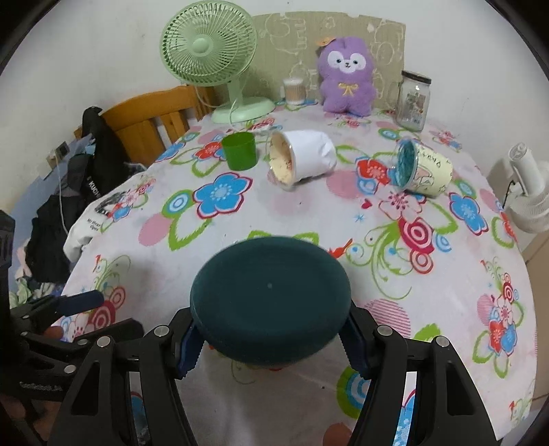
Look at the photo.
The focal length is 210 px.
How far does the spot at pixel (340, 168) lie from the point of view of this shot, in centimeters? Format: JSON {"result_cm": 29.2}
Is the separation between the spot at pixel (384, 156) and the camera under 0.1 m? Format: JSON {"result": false}
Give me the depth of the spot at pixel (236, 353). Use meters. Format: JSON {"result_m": 0.070}
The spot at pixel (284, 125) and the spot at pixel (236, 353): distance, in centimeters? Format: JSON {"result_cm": 44.2}
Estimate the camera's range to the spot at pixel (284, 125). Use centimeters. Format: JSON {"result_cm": 41.1}
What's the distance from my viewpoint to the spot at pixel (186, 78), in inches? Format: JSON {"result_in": 13.6}
